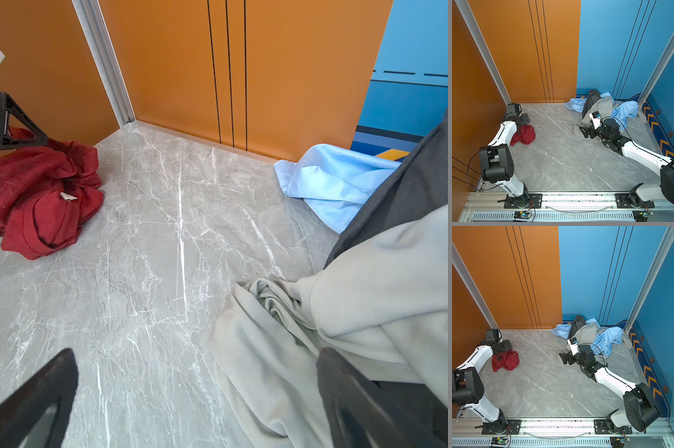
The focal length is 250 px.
Prompt: In image terms, is the light blue cloth at (330, 178) left of the end effector? (yes/no)
Response: No

Prompt: Is the light grey garment at (427, 271) positioned less than 8 centimetres from the arm's fingertips? (yes/no)
Response: No

Prompt: distance from camera to the light blue cloth at (330, 178) in cm? A rough figure will do.
Response: 34 centimetres

